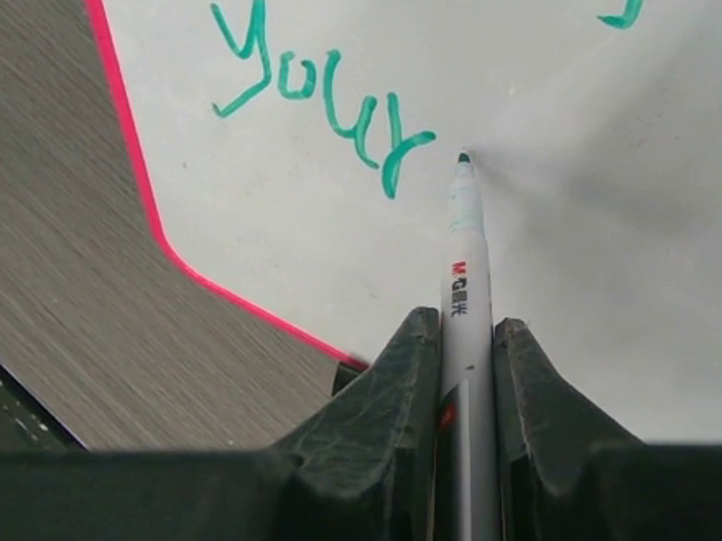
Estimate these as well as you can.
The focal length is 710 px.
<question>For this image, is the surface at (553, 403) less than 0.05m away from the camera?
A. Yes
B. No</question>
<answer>B</answer>
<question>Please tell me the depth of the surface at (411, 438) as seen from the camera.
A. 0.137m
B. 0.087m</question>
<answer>B</answer>
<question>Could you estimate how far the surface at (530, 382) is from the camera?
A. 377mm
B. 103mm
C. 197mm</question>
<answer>B</answer>
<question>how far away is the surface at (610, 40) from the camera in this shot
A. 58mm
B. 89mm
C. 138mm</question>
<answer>C</answer>
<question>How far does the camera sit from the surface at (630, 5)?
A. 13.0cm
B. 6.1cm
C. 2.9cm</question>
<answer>A</answer>
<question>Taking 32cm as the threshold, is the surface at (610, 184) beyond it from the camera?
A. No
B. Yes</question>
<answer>A</answer>
